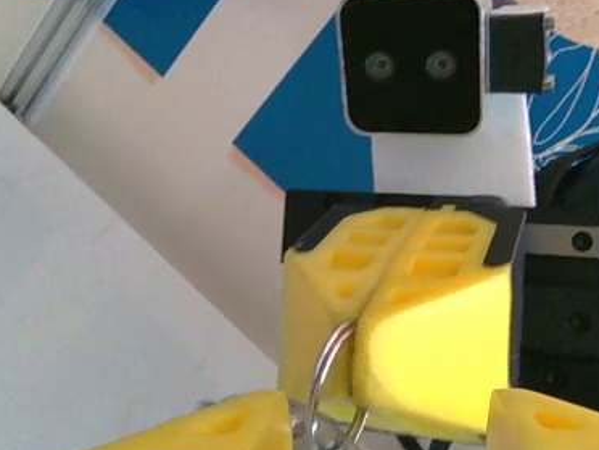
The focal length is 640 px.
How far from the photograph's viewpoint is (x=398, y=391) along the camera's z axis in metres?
0.113

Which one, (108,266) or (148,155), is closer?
(108,266)

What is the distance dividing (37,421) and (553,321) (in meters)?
0.423

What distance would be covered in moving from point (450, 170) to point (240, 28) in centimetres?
56.0

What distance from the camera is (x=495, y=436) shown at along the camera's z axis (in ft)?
0.284

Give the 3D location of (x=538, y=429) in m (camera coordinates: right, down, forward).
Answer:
(0.029, 0.025, 0.074)

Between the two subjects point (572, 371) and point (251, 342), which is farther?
point (251, 342)

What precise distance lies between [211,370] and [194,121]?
11.11 inches

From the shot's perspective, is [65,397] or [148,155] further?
[148,155]

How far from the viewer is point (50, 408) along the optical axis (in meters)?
0.502

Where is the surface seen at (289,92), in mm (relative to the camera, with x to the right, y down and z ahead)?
(-11, -146, 698)

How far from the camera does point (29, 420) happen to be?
0.486 meters

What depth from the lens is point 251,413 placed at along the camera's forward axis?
0.085 meters

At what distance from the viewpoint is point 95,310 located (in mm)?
604

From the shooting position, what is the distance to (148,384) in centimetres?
57.8

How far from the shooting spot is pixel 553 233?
176 millimetres

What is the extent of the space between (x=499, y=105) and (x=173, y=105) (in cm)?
61.4

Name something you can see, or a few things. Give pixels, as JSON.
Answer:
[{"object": "keyring", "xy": [327, 384]}]
